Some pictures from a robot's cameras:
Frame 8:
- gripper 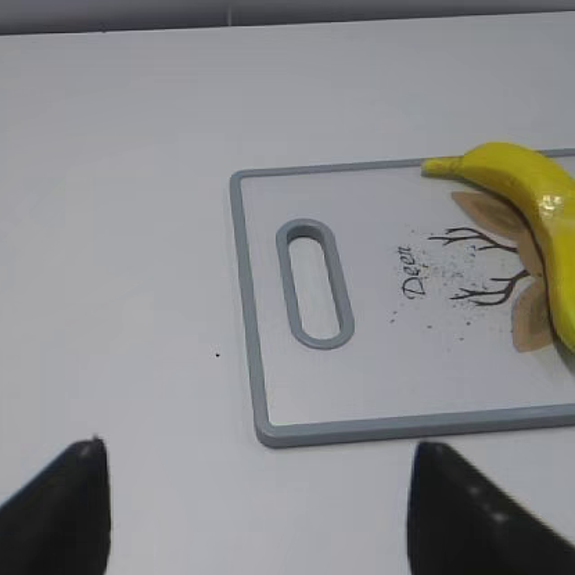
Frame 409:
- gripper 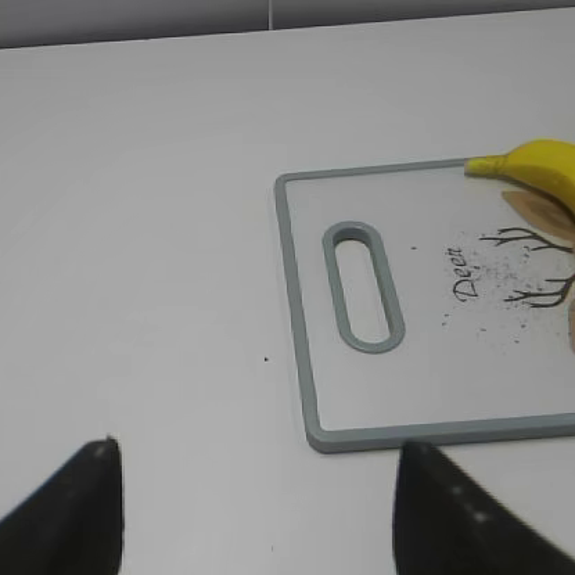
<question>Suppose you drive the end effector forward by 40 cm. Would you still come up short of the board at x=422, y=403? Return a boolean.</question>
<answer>False</answer>
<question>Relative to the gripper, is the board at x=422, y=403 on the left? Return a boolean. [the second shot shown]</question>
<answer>False</answer>
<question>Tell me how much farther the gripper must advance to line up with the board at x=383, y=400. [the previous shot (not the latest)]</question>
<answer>24.2 cm.</answer>
